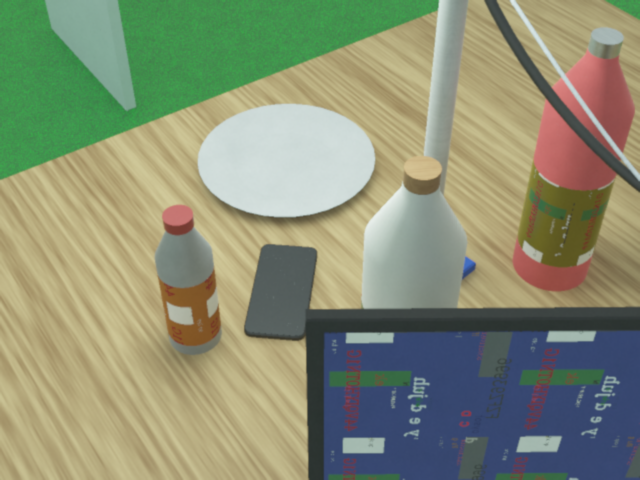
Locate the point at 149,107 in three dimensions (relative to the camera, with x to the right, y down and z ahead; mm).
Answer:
(-498, -387, 2668)

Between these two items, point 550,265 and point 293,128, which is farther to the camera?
point 293,128

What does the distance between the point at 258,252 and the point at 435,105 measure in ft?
1.003

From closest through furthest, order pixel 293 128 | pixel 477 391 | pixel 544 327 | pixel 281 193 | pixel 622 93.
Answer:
1. pixel 544 327
2. pixel 477 391
3. pixel 622 93
4. pixel 281 193
5. pixel 293 128

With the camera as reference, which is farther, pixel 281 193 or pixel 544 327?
pixel 281 193

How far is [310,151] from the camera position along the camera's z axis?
1228 mm

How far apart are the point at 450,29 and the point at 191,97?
1.938m

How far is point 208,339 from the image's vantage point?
978 mm

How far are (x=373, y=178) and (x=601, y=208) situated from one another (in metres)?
0.322

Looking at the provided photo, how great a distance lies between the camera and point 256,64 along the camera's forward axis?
2827 mm

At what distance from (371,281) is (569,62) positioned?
0.751 meters

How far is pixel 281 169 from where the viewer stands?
120.1 cm

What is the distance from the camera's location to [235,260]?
108.8 centimetres

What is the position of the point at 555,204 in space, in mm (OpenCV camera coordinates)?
(249, -38, 966)

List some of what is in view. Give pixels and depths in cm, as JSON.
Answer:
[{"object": "bottle", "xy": [187, 284], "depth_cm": 90.9}, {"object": "plate", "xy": [286, 160], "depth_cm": 121.5}]

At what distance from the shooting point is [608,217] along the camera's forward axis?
114.1 cm

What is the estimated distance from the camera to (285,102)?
1.314 meters

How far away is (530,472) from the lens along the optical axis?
525 mm
